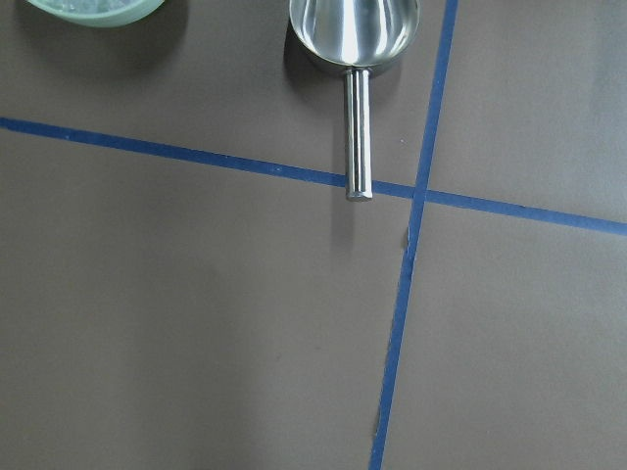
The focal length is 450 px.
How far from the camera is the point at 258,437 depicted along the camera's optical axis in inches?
14.34

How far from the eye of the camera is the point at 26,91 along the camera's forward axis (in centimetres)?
35.6

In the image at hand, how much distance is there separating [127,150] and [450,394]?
327 millimetres

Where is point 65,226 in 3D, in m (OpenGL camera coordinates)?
(-0.197, 0.005, -0.357)

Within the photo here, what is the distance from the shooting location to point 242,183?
36.5 cm

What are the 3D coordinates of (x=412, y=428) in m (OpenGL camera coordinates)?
(0.080, -0.160, -0.371)

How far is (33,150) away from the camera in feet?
1.169

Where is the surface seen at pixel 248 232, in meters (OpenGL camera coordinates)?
(-0.053, 0.001, -0.365)

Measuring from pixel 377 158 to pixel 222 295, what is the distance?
0.167 m

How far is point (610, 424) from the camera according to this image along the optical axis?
37.9cm

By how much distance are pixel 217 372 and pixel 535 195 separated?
29.8 cm

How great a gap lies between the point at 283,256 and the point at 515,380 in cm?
21.8

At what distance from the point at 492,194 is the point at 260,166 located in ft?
0.631

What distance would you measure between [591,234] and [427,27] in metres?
0.220

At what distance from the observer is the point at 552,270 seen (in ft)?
1.237

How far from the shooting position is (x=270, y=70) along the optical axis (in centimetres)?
36.6

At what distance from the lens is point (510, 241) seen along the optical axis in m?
0.376

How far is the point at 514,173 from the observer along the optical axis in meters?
0.376
